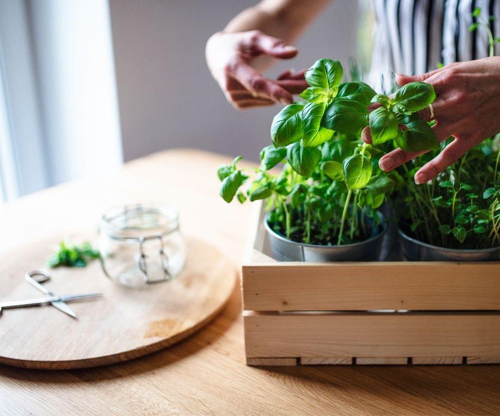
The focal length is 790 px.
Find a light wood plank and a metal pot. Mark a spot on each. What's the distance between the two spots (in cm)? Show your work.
Light wood plank: at (437, 360), depth ≈ 82.6 cm
Metal pot: at (327, 251), depth ≈ 80.4 cm
Gap in the image plane ≈ 16.5 cm
Depth gap = 82.6 - 80.4 = 2.2 cm
Distance = √(gap in the image plane² + depth gap²) = √(16.5² + 2.2²) = 16.6 cm
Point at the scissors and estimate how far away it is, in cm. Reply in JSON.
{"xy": [37, 283], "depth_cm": 96.0}
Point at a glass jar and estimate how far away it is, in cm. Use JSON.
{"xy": [141, 244], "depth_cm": 94.1}
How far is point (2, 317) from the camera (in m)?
0.898
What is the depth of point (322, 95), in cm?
74.7
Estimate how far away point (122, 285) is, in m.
0.958
